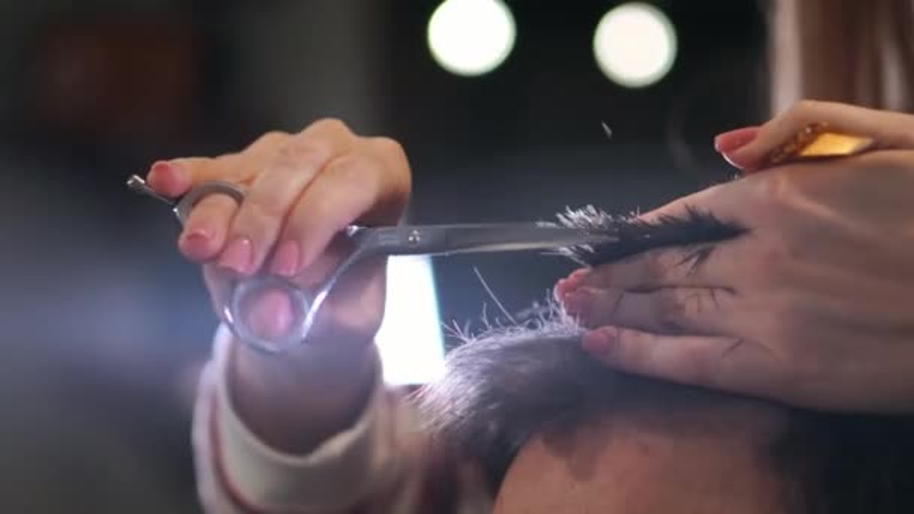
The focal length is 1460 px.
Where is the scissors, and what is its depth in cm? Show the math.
Pixel: (361, 251)
Endpoints: (131, 188), (614, 238)
Size in the image = √((614 − 131)² + (238 − 188)²) = 486 px
Actual size ≈ 16.5 cm
Distance = focal length × actual size / size in the image = 1460 × 16.5 / 486 = 49.6 cm
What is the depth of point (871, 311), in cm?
44.8
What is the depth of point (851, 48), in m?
0.635
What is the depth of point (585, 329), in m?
0.492
